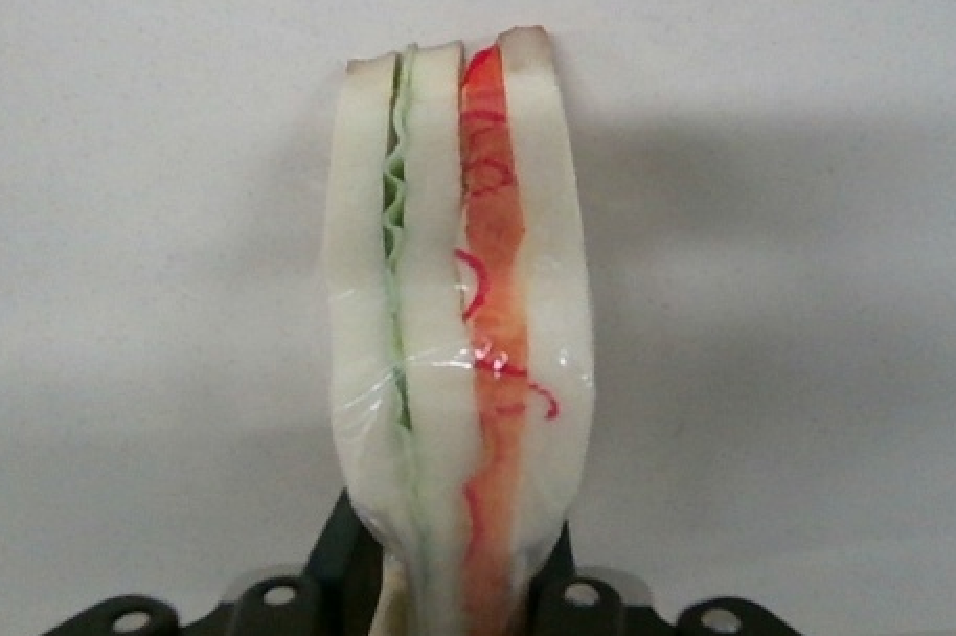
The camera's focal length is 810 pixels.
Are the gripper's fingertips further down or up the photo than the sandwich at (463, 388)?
down
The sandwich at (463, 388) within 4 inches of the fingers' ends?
yes
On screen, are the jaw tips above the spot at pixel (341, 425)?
no
